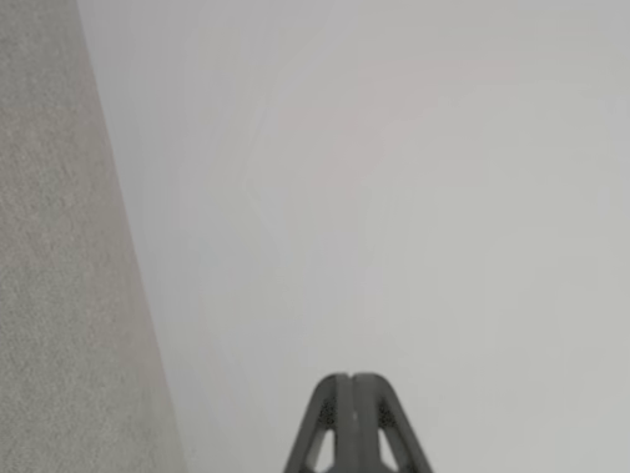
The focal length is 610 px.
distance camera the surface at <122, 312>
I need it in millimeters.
386 millimeters
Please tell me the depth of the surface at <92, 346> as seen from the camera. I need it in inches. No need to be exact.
13 inches
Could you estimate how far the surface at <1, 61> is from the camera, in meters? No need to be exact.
0.28 meters
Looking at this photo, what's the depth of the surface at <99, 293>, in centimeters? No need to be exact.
35 centimeters
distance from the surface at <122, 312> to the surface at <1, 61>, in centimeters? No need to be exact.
16 centimeters
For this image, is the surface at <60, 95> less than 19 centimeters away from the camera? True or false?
false
